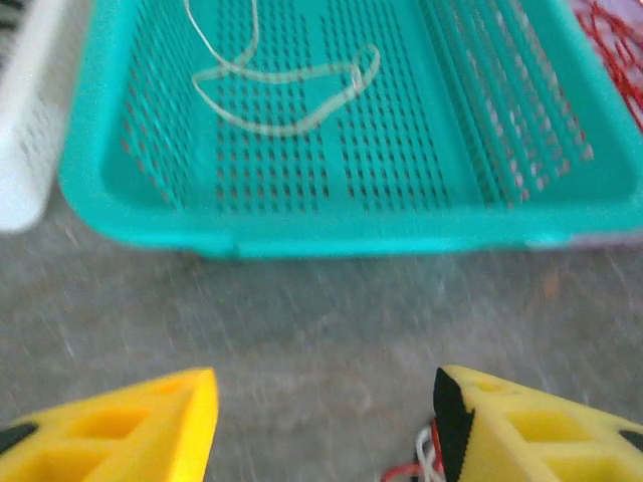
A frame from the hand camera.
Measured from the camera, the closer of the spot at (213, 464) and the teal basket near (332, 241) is the teal basket near (332, 241).
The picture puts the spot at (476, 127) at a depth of 29 cm.
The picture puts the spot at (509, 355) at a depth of 25 cm.
